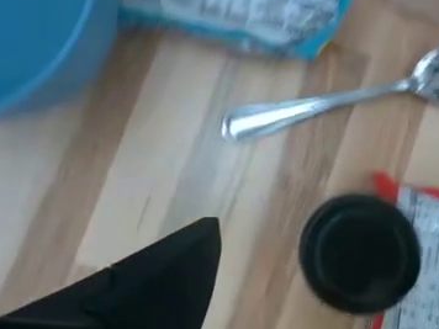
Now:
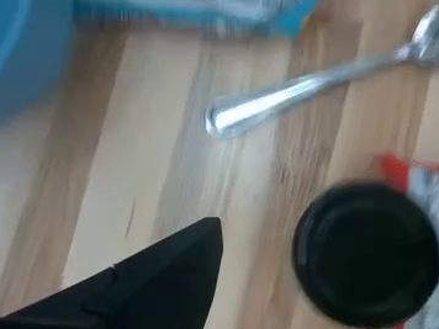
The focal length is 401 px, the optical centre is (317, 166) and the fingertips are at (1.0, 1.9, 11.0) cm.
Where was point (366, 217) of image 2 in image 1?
[361, 226]
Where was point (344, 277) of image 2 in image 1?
[339, 272]
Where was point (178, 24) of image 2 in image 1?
[207, 39]
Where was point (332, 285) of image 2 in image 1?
[331, 280]
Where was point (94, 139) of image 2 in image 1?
[118, 135]
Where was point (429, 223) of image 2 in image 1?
[414, 236]
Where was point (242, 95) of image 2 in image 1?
[257, 107]
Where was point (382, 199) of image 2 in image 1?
[377, 209]
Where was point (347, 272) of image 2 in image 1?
[342, 269]
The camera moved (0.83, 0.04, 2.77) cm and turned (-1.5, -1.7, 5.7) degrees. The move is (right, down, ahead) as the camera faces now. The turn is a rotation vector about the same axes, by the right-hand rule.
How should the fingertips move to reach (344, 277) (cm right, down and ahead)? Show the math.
In image 1: (339, 272)
Lens distortion: small
Corrected for the turn = (339, 272) rotated by (1.5, 1.7, -5.7) degrees = (361, 258)
Shift in y = 258 - 277 = -19 px
Pixels from centre = 258 - 166 = 92 px
Depth = (focal length * move down - pixels from centre * move ahead) / shift = (401 * 0.04 - 92 * 2.77) / (-19) = (16.04 - 254.84) / (-19) = -238.8 / (-19) = 12.6 cm
Right of the camera = (x - centre x) * depth / focal length = (344 - 317) * 12.6 / 401 = 0.8 cm
Down from the camera = (y - centre y) * depth / focal length = (277 - 166) * 12.6 / 401 = 3.5 cm
Offset = (right, down, depth) - fingertips = (0.8, 3.5, 12.6) - (1.0, 1.9, 11.0) = (-0.2, 1.6, 1.6) cm
Between the fingers? no
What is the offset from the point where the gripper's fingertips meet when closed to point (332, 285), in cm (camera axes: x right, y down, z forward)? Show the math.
In image 1: (331, 280)
Lens distortion: small
Corrected for the turn = (331, 280) rotated by (1.5, 1.7, -5.7) degrees = (353, 266)
Shift in x = 353 - 332 = 21 px
Pixels from centre = 353 - 317 = 36 px
Depth = (focal length * move right - pixels from centre * move ahead) / shift = (401 * 0.83 - 36 * 2.77) / 21 = (332.83 - 99.72) / 21 = 233.11 / 21 = 11.1 cm
Right of the camera = (x - centre x) * depth / focal length = (332 - 317) * 11.1 / 401 = 0.4 cm
Down from the camera = (y - centre y) * depth / focal length = (285 - 166) * 11.1 / 401 = 3.3 cm
Offset = (right, down, depth) - fingertips = (0.4, 3.3, 11.1) - (1.0, 1.9, 11.0) = (-0.6, 1.4, 0.1) cm
Between the fingers? maybe
